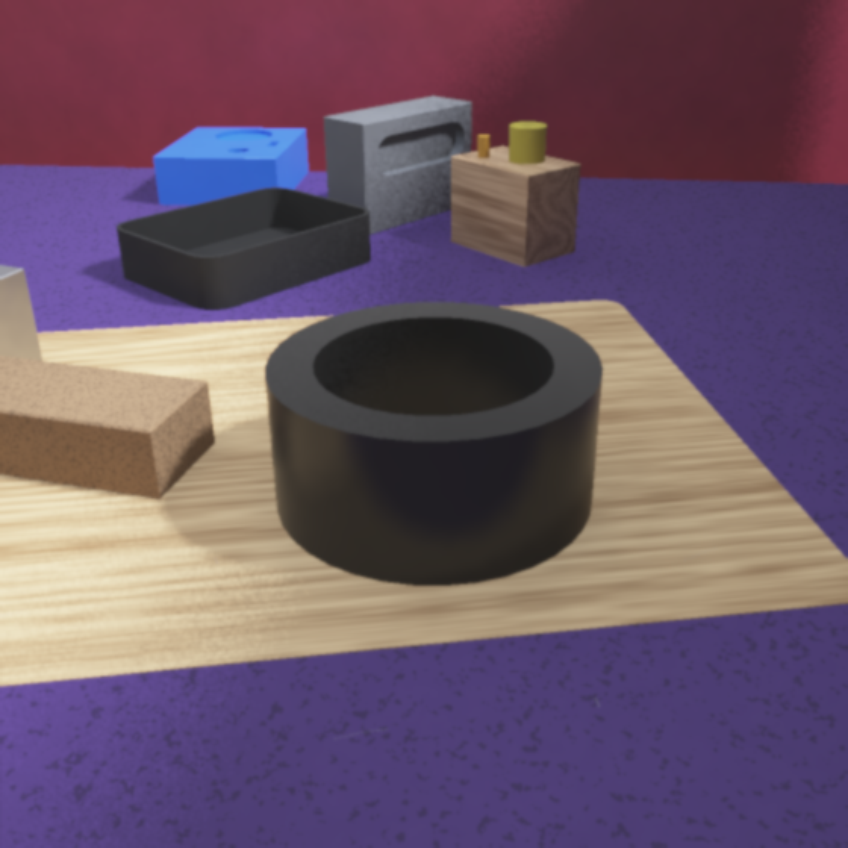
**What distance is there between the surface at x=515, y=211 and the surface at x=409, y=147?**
11.1 cm

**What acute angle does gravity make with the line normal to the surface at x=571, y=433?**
90 deg

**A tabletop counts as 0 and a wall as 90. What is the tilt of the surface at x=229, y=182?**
90 deg

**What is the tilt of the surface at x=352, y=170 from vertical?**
0 deg

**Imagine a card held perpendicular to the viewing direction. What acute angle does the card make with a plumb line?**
28 deg

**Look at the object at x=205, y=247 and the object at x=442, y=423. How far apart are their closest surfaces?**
14.8 cm

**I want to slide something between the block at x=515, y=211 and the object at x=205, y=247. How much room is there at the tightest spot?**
5.4 cm

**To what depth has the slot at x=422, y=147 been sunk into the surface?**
0.8 cm

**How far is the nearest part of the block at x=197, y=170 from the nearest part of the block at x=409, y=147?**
5.8 cm

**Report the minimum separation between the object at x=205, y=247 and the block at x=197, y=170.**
5.7 cm

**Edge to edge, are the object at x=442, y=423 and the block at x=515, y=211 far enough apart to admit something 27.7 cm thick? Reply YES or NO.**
NO

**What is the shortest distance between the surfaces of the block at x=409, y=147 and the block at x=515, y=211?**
4.6 cm

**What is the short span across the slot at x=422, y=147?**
2.4 cm

